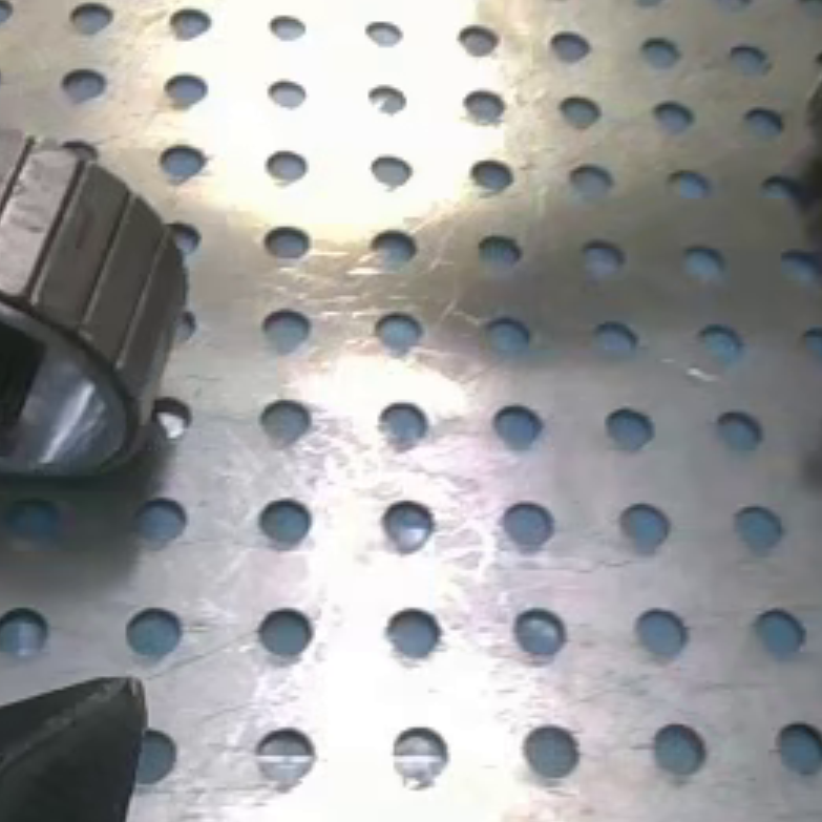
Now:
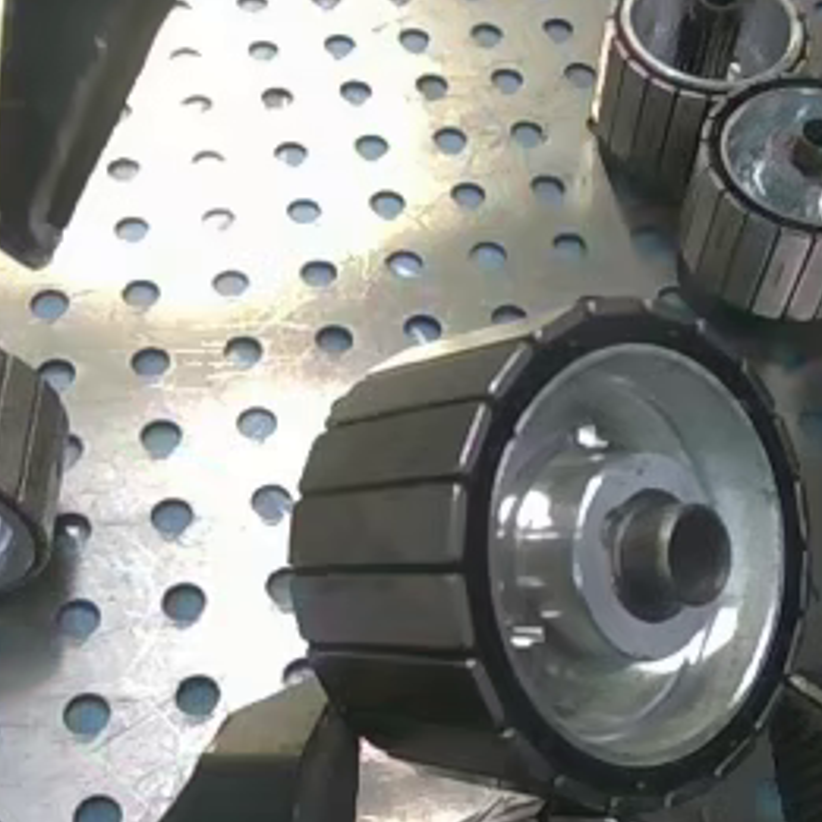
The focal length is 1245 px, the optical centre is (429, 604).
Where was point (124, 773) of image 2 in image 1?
[187, 708]
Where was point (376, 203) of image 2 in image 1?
[566, 109]
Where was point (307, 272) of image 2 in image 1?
[478, 172]
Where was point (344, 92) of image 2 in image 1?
out of view
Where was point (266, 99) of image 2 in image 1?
out of view
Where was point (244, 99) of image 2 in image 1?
out of view
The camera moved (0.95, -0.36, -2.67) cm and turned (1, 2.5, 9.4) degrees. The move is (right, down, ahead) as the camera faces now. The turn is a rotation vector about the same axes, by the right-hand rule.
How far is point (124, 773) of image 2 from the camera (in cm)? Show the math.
In image 1: (187, 708)
Lens distortion: small
With the camera's turn undone = (187, 708) rotated by (-1, -2.5, -9.4) degrees = (152, 774)
Parallax in x = 152 − 124 = 28 px
Pixels from centre = 152 − 429 = -277 px
Depth = (focal length × move right − pixels from centre × move ahead) / parallax = (1245 × 0.95 − (-277) × (-2.67)) / 28 = (1182.75 − 739.59) / 28 = 443.16 / 28 = 15.8 cm
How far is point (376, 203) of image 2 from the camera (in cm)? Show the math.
In image 1: (566, 109)
Lens distortion: small
With the camera's turn undone = (566, 109) rotated by (-1, -2.5, -9.4) degrees = (431, 124)
Parallax in y = 124 − 203 = -79 px
Pixels from centre = 124 − 604 = -480 px
Depth = (focal length × move down − pixels from centre × move ahead) / parallax = (1245 × (-0.36) − (-480) × (-2.67)) / (-79) = (-448.2 − 1281.6) / (-79) = -1729.8 / (-79) = 21.9 cm
